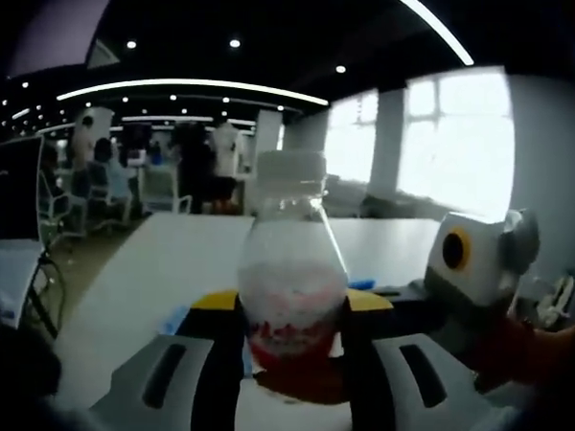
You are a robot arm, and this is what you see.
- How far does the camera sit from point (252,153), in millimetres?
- Approximately 5592 millimetres.
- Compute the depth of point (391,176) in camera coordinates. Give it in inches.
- Approximately 107.3 inches.
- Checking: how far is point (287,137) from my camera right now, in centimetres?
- Approximately 624.0 centimetres.
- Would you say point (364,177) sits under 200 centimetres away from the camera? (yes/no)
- No.
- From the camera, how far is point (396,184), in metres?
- Approximately 2.644 metres.
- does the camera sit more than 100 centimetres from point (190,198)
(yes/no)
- Yes.
